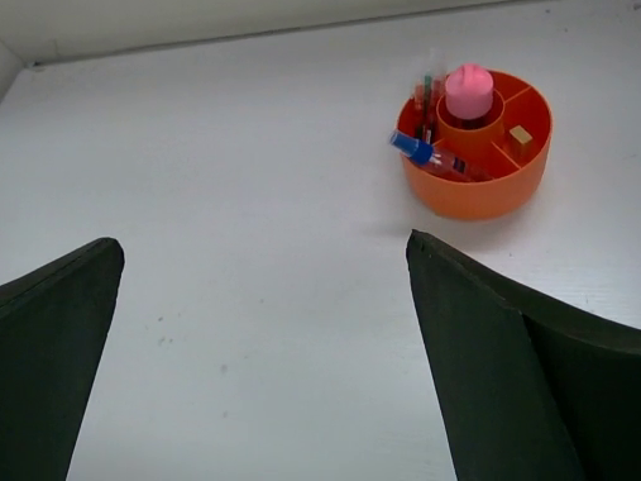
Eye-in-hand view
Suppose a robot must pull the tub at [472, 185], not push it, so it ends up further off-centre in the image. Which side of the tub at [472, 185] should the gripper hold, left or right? right
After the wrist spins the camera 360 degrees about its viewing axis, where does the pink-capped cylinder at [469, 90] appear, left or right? right
